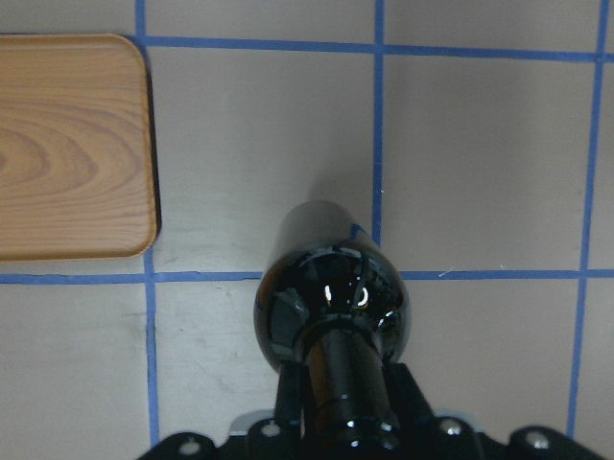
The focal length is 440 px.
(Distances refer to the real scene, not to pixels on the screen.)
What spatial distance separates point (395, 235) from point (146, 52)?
1.049 ft

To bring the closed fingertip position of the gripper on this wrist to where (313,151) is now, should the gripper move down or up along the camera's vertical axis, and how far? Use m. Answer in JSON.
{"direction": "up", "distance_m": 0.140}

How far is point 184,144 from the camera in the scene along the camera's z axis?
45.7 cm

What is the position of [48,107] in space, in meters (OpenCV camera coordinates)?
(-0.262, -0.121, 0.441)

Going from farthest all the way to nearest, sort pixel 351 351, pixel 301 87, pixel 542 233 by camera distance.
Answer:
pixel 542 233 → pixel 301 87 → pixel 351 351

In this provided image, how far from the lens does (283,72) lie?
0.458 m

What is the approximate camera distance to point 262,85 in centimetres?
45.7

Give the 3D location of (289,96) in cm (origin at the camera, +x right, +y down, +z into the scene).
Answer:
(-2.3, -13.8, 46.1)

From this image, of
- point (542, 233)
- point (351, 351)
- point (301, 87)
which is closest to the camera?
point (351, 351)

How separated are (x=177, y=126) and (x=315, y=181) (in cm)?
15.3

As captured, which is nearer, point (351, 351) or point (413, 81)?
point (351, 351)

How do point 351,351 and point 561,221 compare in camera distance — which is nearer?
point 351,351

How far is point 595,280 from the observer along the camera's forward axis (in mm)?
510

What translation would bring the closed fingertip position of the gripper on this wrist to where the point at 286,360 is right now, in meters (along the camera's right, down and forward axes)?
(-0.022, -0.004, 0.021)

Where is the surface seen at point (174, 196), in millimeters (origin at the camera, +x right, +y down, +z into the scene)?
(-143, -34, 462)

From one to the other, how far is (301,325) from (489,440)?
0.259ft

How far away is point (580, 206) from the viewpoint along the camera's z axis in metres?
0.499

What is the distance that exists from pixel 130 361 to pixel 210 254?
5.73 inches

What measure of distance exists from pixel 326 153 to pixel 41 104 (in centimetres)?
29.0

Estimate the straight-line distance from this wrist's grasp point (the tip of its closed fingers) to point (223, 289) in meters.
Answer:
0.334

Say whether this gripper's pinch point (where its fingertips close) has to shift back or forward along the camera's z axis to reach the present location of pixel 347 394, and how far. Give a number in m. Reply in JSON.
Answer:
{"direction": "back", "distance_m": 0.036}

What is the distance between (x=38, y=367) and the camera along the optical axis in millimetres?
471

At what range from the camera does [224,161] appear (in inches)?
18.21

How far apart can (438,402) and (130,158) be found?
1.417 feet

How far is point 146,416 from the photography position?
1.593 feet

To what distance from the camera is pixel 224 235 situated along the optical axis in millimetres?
471
